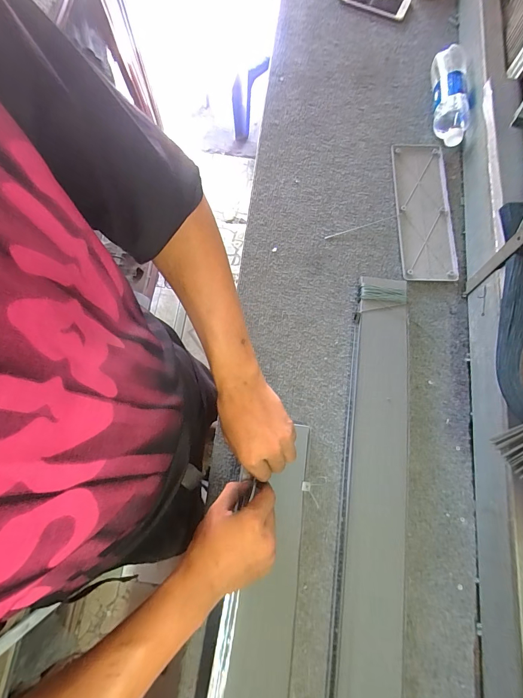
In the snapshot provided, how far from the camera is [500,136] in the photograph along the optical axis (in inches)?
20.96

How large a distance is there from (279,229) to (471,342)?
38.5cm

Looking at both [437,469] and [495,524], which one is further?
[437,469]

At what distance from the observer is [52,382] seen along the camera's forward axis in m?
0.221

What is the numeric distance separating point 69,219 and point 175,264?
12.3 centimetres

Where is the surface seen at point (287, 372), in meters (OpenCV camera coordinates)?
(0.043, 0.038, 0.553)

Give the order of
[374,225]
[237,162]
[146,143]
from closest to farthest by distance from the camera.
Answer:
[146,143] < [374,225] < [237,162]

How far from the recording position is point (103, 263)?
0.970 feet

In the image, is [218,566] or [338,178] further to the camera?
[338,178]

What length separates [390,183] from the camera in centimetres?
63.3

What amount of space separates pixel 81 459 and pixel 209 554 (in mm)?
200

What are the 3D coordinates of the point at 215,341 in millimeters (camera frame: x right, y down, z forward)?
(-54, -9, 386)

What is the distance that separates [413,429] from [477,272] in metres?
0.281

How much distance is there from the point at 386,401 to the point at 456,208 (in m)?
0.397

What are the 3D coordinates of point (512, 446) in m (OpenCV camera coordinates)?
(0.312, 0.121, 0.414)

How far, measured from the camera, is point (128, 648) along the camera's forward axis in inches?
11.98

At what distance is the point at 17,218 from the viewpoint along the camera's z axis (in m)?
0.202

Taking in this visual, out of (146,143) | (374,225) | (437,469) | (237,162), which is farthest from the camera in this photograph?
(237,162)

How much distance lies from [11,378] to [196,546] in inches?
11.09

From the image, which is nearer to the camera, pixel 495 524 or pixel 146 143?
pixel 146 143

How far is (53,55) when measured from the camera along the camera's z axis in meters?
0.220

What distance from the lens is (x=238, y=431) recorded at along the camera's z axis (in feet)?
1.293

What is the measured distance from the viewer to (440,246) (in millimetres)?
600
